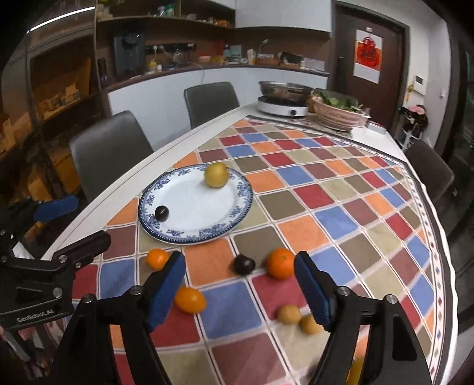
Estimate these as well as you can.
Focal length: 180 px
Operator: Relative to the camera, what is the 3D location of the dark plum? Give three values in centimeters along the axes x right, y down, z forward.
Robot: (-12.9, 1.5, 28.6)
